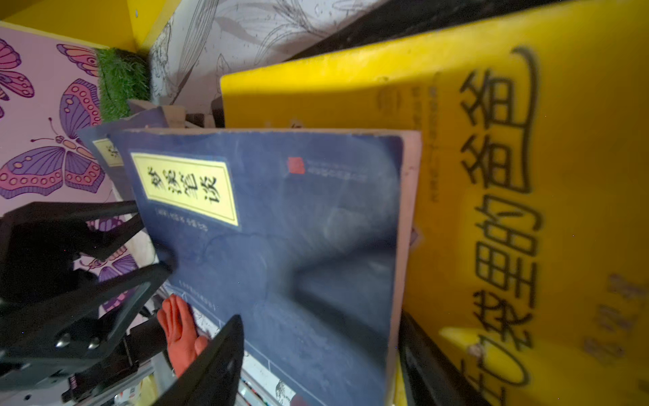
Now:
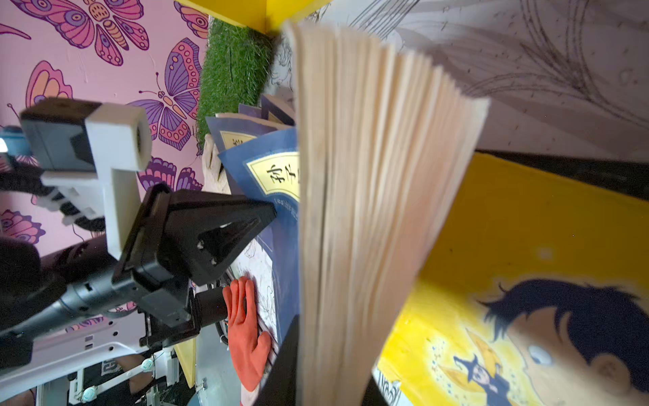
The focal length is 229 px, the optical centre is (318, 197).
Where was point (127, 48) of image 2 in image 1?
[6, 98]
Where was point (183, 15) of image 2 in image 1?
[71, 57]
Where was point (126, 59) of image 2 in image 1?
[7, 109]
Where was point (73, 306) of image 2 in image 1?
out of view
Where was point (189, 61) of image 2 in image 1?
[87, 101]
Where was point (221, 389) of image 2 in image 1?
out of view
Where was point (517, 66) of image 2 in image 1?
[275, 22]
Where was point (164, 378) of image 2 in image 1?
out of view
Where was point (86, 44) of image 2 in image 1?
out of view
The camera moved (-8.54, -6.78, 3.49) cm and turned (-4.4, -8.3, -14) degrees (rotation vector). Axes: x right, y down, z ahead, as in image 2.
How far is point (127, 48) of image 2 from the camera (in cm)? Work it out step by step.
Match in image 1: (6, 98)
Lens distortion: small, but non-square pixels can throw off triangulation
Depth by eye: about 51.9 cm
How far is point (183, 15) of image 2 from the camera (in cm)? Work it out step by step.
Match in image 1: (71, 57)
Lens distortion: small, but non-square pixels can throw off triangulation
Depth by eye: about 56.7 cm
